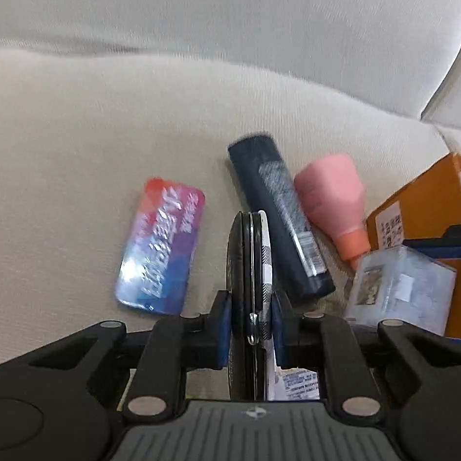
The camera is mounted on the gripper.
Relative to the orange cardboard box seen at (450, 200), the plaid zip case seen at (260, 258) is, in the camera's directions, 11.2 cm left, 2.4 cm down and 6.3 cm back.
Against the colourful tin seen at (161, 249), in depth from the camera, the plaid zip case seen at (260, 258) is closer.
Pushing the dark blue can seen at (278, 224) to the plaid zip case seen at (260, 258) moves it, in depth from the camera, closer
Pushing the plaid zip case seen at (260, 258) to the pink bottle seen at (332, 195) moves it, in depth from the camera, farther
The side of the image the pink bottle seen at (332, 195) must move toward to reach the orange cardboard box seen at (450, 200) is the right.
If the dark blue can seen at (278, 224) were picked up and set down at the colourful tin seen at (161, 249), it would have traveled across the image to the left.
